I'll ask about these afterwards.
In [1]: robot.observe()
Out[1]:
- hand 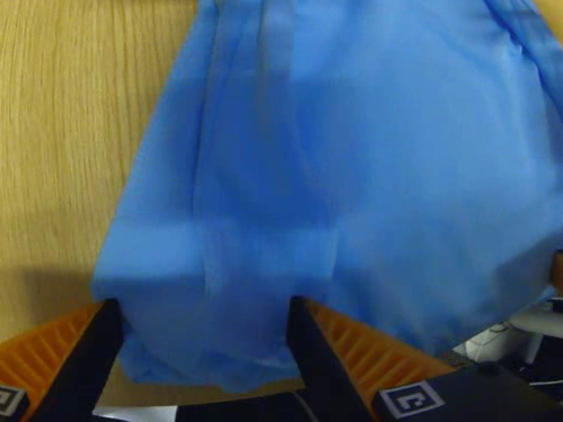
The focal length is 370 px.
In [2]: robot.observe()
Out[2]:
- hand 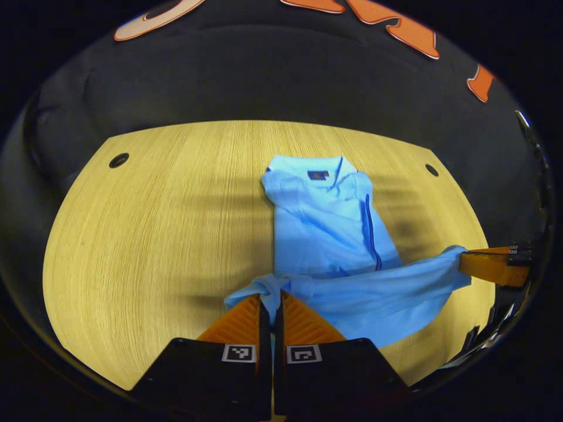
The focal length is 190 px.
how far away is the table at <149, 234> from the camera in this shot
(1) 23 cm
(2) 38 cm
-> (1)
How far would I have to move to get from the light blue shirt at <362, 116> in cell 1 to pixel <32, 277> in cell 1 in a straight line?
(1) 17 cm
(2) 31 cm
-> (1)
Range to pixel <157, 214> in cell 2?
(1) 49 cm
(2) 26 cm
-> (2)
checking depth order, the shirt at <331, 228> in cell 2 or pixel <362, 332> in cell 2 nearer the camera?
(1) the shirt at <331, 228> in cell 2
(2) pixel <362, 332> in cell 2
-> (2)
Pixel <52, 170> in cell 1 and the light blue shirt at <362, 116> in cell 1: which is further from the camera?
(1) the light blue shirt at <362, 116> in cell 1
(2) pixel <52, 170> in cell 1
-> (1)
